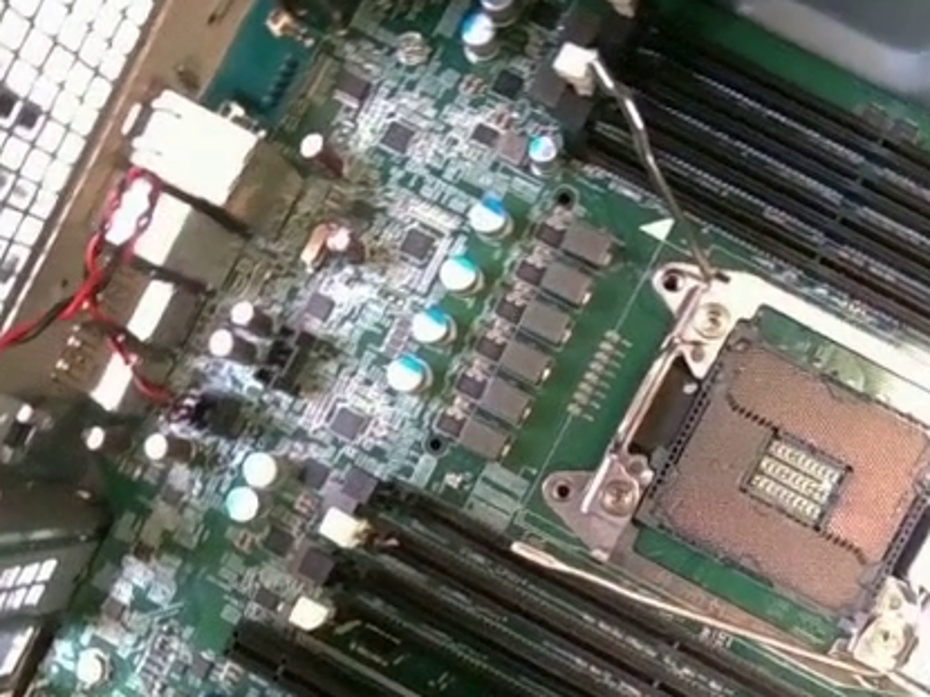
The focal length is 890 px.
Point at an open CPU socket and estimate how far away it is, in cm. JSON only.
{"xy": [807, 476], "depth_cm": 20.8}
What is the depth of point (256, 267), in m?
0.215
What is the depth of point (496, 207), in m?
0.203
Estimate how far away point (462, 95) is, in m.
0.213
